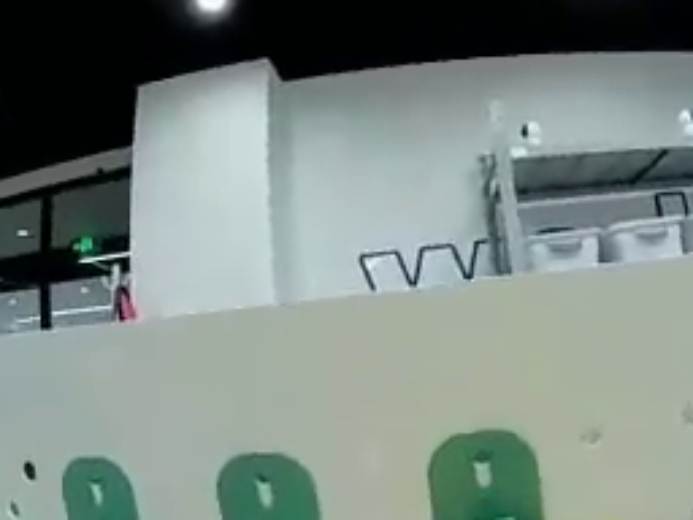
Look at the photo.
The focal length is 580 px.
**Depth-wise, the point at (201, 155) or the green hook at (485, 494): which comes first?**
the green hook at (485, 494)

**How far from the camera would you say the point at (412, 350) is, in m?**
0.127 m

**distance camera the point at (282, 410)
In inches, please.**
5.1 in

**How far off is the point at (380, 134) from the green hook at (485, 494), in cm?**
272.8 cm

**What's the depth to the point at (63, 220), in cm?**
350.7 cm

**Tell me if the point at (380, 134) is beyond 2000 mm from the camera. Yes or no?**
yes

